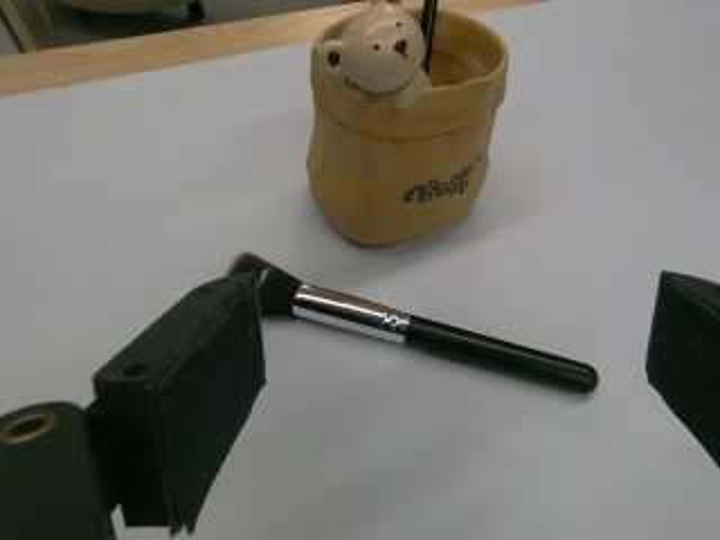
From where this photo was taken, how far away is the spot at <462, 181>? 20.7 cm
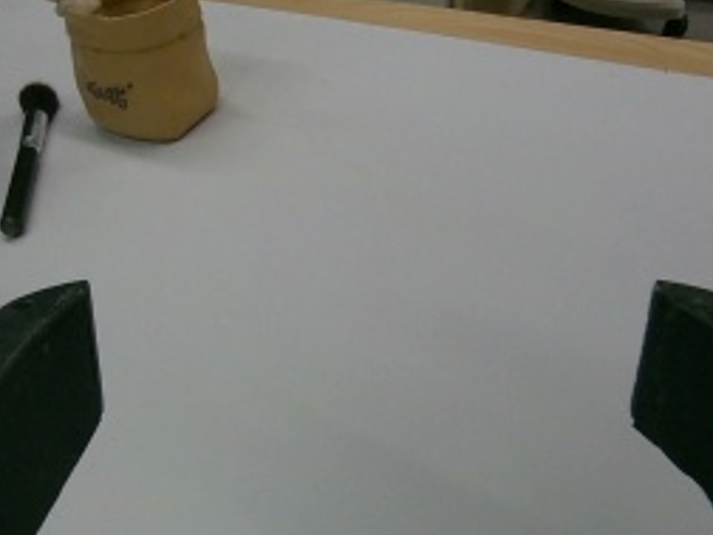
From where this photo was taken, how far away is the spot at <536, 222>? 29.1 cm
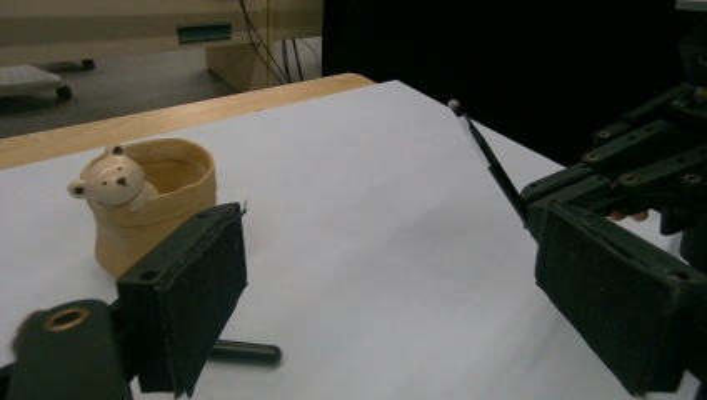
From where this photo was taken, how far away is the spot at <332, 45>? 148.0 cm
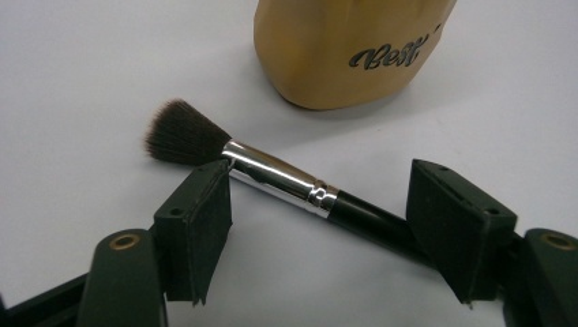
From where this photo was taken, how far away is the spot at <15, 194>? 11.0 cm
